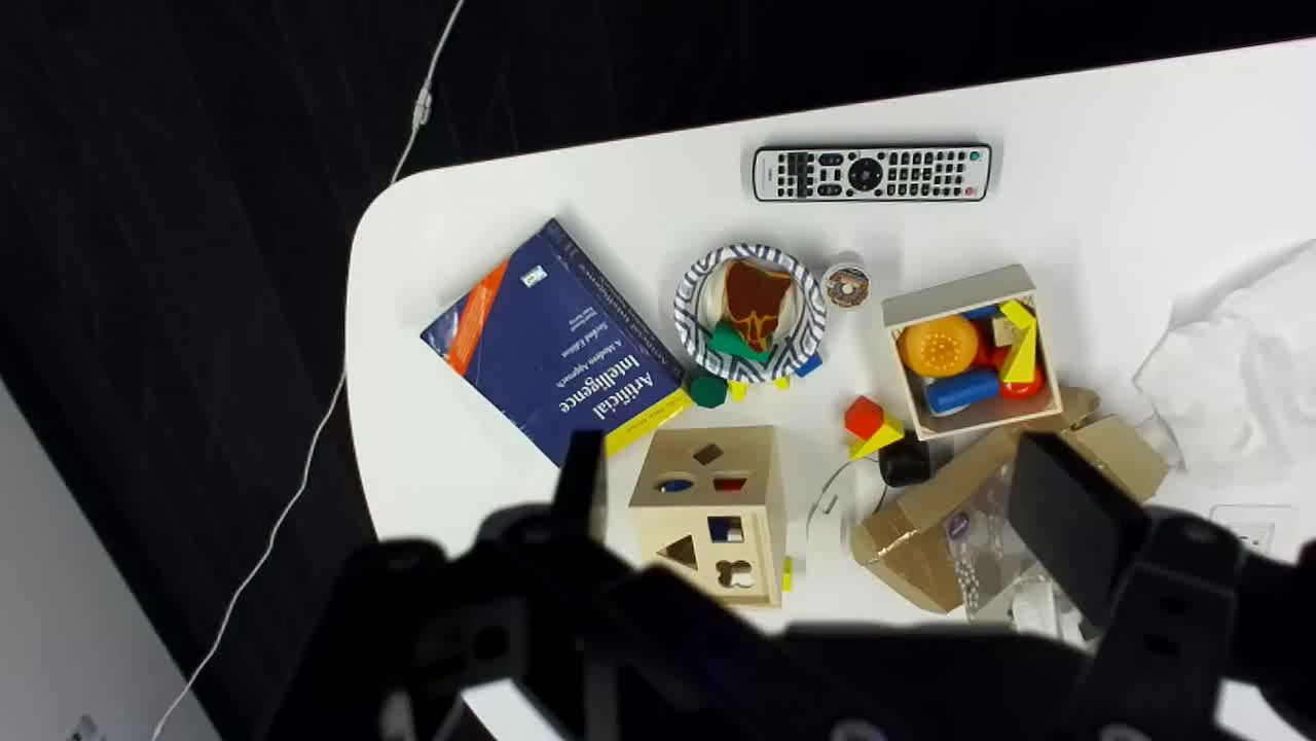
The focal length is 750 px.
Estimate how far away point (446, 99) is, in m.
1.567
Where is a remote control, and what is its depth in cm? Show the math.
Position in the image: (902, 171)
Endpoints: (753, 172), (989, 172)
Apparent span = 989 - 753 = 236 px
Physical span ≈ 20.8 cm
Depth = focal length · physical span / apparent span = 750 · 20.8 / 236 = 66.1 cm
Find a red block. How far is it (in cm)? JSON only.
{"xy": [866, 415], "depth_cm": 79.5}
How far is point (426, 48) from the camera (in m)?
1.510
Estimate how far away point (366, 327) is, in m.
0.880
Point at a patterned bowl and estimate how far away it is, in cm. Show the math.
Position in the image: (797, 346)
Endpoints: (673, 312), (826, 312)
Apparent span = 826 - 673 = 153 px
Physical span ≈ 15.2 cm
Depth = focal length · physical span / apparent span = 750 · 15.2 / 153 = 74.5 cm
